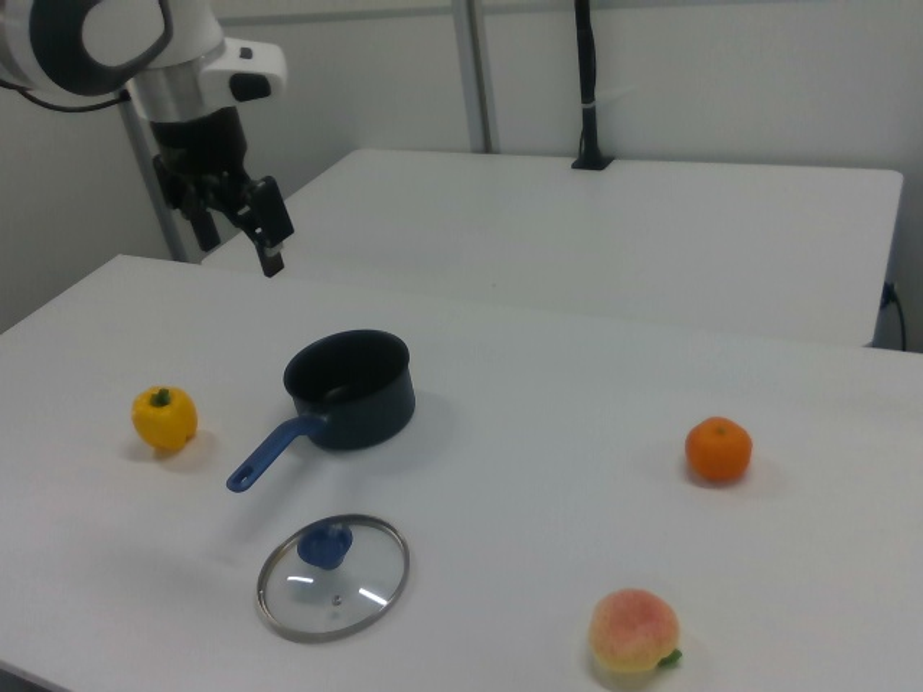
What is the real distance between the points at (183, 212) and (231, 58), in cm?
18.9
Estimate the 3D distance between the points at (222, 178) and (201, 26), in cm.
13.3
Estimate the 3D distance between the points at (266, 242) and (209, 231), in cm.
10.2
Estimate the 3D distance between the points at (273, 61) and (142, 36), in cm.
12.6
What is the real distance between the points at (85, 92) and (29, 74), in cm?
3.7
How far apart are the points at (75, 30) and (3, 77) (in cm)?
8.7
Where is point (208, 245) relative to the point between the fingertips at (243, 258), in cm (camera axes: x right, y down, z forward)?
-3.9, -1.5, 1.6
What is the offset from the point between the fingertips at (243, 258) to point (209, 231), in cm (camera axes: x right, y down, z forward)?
-3.6, -2.9, 1.2
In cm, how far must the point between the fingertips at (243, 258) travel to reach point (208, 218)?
5.4
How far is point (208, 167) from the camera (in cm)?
76.0
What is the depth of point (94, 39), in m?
0.604
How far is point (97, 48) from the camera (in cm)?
60.7
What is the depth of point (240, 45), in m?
0.747
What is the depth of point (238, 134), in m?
0.772
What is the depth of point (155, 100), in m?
0.711
